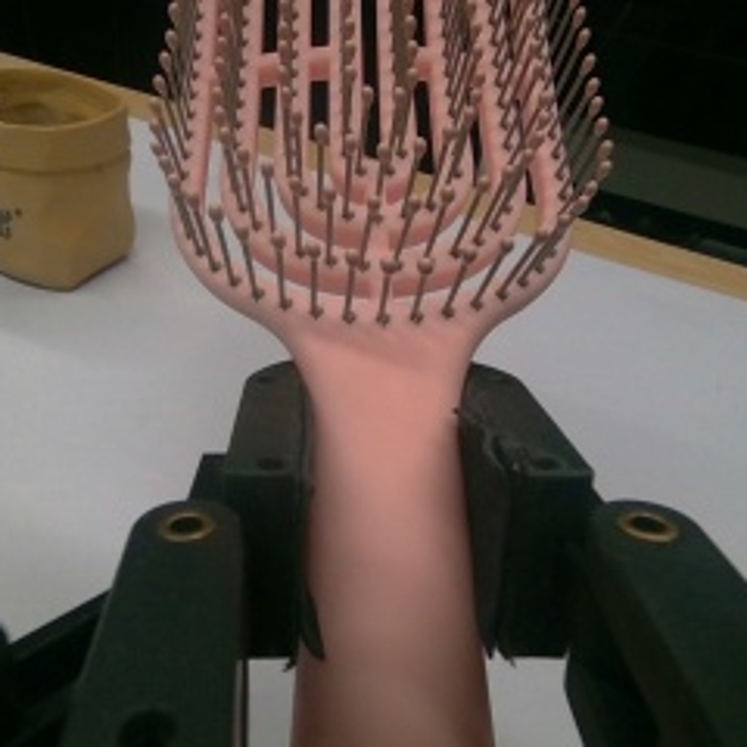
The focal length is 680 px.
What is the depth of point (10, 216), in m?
0.285
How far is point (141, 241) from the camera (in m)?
0.355
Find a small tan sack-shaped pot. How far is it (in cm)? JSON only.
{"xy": [35, 150], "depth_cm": 26.8}
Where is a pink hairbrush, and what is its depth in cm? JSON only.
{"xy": [403, 219], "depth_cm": 9.2}
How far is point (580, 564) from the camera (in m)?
0.072
